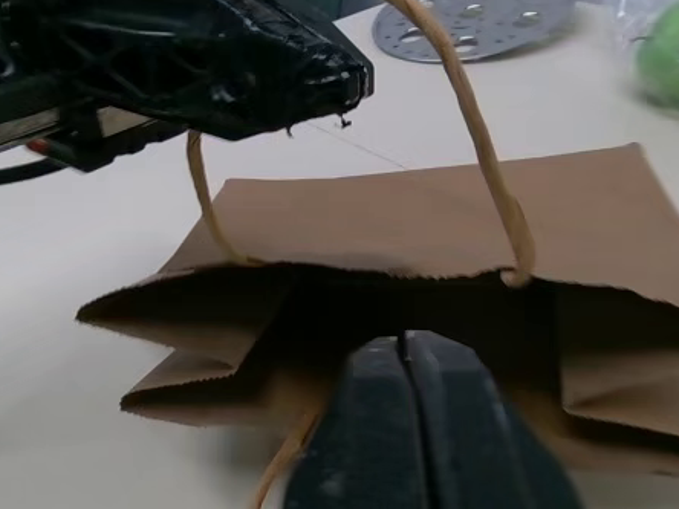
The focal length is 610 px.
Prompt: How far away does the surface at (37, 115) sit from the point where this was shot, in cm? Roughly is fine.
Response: around 13 centimetres

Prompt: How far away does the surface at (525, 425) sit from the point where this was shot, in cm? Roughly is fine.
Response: around 7 centimetres

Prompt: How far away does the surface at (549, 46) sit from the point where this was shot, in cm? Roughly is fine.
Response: around 56 centimetres

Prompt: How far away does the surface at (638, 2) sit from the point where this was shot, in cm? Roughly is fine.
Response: around 49 centimetres

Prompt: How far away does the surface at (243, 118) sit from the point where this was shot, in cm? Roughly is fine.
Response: around 12 centimetres

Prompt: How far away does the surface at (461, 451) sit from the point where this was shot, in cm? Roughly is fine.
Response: around 6 centimetres

